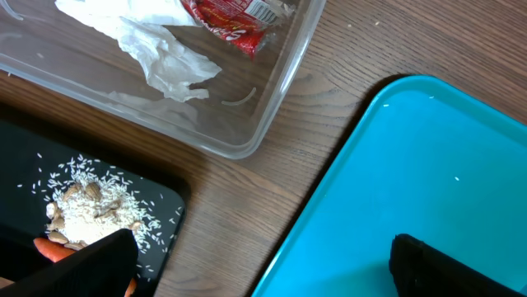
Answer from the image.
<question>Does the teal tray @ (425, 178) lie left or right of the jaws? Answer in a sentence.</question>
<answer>To bring the tool in line with the teal tray @ (425, 178), nudge it right.</answer>
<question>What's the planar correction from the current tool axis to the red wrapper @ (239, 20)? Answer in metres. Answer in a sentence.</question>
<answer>The in-plane displacement from the gripper axis to the red wrapper @ (239, 20) amounts to 0.021 metres left and 0.070 metres up.</answer>
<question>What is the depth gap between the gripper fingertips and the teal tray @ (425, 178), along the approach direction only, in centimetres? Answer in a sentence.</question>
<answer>In the pointing direction, the distance still to close between the jaws and the teal tray @ (425, 178) is 17.7 centimetres.</answer>
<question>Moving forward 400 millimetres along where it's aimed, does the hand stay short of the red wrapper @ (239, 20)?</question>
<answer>No.</answer>
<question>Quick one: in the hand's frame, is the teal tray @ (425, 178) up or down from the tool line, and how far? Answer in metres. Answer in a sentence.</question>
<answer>For the arm to point straight at the teal tray @ (425, 178), its up/down shift in gripper coordinates is 0.085 metres down.</answer>
